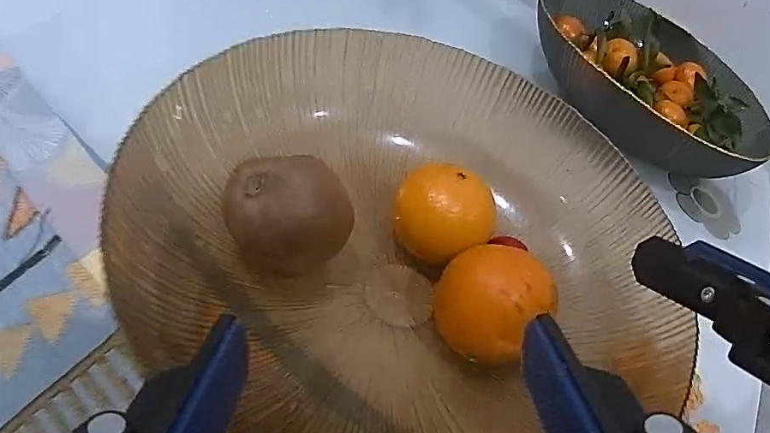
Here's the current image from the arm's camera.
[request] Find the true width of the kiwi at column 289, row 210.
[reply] I'd estimate 5.5 centimetres.
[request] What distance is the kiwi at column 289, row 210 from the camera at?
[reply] That's 22.2 centimetres.
